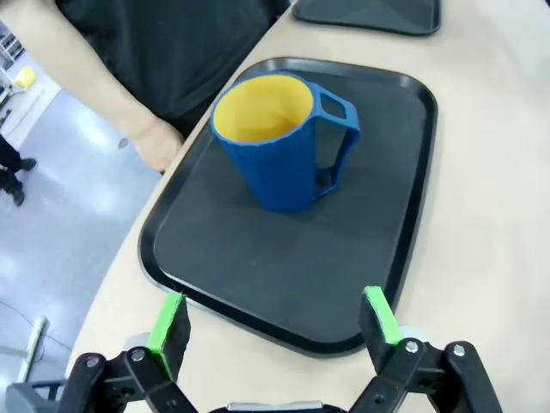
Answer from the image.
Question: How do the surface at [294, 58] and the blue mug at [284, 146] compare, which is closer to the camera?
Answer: the blue mug at [284, 146]

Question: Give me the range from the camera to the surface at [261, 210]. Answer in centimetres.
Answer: 31.0 cm

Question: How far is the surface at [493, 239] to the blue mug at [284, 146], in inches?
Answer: 8.6 in

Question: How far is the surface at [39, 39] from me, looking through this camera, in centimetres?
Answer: 27.5 cm

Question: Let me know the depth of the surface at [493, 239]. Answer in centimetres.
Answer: 24.6 cm

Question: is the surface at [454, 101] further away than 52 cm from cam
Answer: no

